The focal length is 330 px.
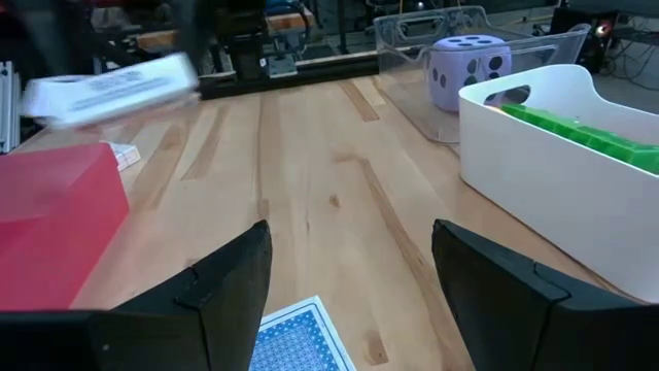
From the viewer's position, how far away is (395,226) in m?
0.275

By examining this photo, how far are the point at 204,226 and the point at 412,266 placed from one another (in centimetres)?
18.1

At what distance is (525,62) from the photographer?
1.102 ft

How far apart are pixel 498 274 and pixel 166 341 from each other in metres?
0.065

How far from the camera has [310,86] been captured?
60.2 cm

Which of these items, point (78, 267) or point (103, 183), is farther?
point (103, 183)

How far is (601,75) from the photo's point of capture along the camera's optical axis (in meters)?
2.756

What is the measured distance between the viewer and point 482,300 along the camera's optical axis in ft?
0.260

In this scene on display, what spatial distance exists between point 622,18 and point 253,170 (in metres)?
3.644

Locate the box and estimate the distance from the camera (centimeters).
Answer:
(108, 88), 16.1 centimeters

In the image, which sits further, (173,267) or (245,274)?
(173,267)

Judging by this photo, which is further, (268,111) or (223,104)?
(223,104)

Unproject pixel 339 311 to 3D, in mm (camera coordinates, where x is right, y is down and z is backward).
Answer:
(7, 80, -214)

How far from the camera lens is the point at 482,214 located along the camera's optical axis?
0.906 feet

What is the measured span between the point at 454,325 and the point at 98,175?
0.948 ft

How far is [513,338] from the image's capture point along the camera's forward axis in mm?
69

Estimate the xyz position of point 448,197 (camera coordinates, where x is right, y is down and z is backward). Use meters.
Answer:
(0.107, 0.011, -0.299)

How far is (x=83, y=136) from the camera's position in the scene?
512 millimetres
